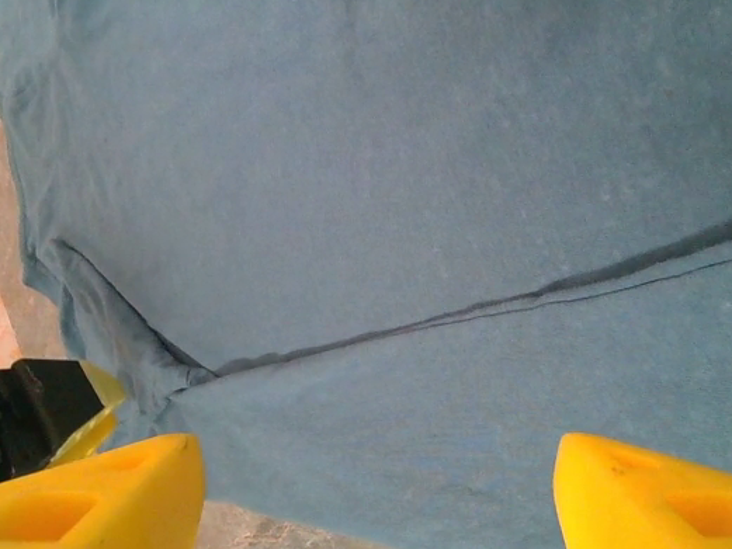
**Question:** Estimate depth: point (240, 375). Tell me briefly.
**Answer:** Point (240, 375) is at a depth of 32.5 centimeters.

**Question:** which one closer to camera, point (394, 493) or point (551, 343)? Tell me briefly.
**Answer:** Point (394, 493) and point (551, 343) differ in depth, and the closer of them is point (551, 343).

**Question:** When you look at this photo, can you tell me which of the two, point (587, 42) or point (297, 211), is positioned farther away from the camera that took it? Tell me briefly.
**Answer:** Comparing point (297, 211) and point (587, 42), the more distant object is point (297, 211).

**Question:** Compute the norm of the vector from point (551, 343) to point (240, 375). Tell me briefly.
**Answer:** Going straight from point (551, 343) to point (240, 375) covers 19.8 centimeters.

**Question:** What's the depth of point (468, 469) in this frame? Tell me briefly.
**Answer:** The camera is separated from point (468, 469) by 22.5 centimeters.

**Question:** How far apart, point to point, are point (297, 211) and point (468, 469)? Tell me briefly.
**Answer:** The direct distance between point (297, 211) and point (468, 469) works out to 13.5 centimeters.

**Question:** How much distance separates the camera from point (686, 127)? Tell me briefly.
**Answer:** The camera sees point (686, 127) at a depth of 14.1 centimeters.

